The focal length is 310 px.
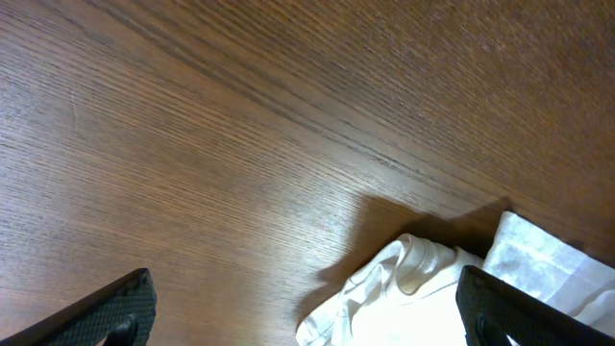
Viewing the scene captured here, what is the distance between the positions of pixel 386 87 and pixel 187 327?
8.82 inches

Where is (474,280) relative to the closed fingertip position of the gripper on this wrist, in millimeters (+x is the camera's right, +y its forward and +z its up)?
(47, -9, 4)

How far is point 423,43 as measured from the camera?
14.0 cm

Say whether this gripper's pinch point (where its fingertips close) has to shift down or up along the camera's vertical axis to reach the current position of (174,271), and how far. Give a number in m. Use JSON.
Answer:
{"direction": "down", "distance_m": 0.030}

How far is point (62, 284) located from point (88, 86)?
139mm

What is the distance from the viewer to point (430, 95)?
0.510 ft

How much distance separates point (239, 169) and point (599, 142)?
21.9 cm

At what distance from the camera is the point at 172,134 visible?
0.147 m

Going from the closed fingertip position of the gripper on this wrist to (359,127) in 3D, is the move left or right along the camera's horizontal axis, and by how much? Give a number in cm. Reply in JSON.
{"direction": "right", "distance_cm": 2.7}

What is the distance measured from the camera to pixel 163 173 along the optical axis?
6.24 inches

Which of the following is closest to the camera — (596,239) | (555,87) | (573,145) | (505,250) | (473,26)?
(473,26)

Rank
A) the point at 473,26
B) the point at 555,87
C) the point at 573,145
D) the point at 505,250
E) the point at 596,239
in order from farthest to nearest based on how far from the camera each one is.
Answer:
the point at 596,239 > the point at 505,250 > the point at 573,145 > the point at 555,87 > the point at 473,26

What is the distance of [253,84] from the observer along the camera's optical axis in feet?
0.456

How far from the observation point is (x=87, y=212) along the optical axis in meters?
0.165

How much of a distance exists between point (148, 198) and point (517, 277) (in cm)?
27.6

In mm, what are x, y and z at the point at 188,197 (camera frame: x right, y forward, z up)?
(-65, 170, -13)

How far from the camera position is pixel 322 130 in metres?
0.158

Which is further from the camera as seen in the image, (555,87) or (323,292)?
(323,292)

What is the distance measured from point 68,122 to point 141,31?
55mm

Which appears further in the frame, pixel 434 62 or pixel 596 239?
pixel 596 239

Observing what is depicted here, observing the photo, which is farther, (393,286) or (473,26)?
(393,286)

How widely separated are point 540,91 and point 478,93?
3.7cm

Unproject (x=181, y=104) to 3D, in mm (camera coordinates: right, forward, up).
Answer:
(-57, 139, 31)

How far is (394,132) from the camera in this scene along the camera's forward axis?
165mm

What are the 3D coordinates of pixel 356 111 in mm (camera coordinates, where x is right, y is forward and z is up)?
(24, 155, 31)

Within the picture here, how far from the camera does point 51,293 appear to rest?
19.6 cm

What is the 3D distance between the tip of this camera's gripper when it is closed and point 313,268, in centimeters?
12.9
